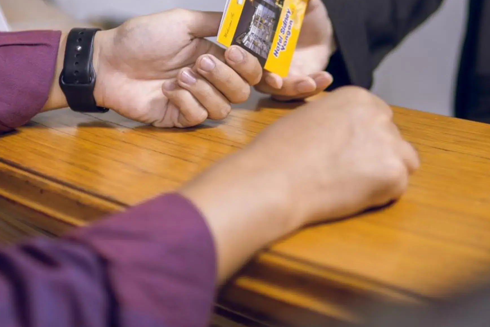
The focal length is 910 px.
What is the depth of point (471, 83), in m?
1.049
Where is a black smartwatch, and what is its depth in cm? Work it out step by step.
Pixel: (79, 71)
Edges: (77, 27), (81, 111)
Apparent size = sqrt((81 - 77)^2 + (111 - 27)^2) = 84 px
Actual size: about 7.2 cm
Depth = focal length * actual size / apparent size = 910 * 7.2 / 84 = 78.0 cm
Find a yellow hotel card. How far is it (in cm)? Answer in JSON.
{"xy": [262, 16], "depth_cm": 76.8}
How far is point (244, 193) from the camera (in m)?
0.548
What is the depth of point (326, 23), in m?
0.894
